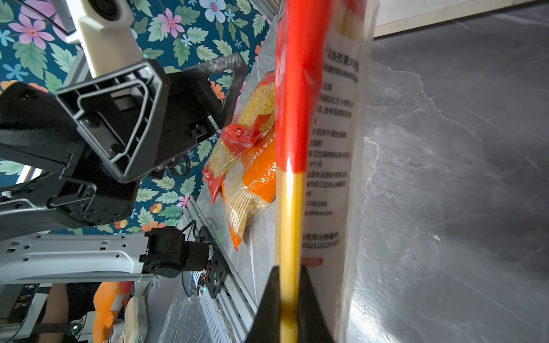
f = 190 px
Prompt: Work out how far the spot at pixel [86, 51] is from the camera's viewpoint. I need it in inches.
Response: Approximately 5.9 in.

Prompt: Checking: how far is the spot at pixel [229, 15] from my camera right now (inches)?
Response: Approximately 27.2 in.

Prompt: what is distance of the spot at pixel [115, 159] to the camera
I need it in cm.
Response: Approximately 12.9 cm.

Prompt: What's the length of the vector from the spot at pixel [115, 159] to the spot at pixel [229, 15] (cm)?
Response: Approximately 76.0 cm.

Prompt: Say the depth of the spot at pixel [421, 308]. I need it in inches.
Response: Approximately 7.6 in.

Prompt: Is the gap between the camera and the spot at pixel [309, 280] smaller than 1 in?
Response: No.

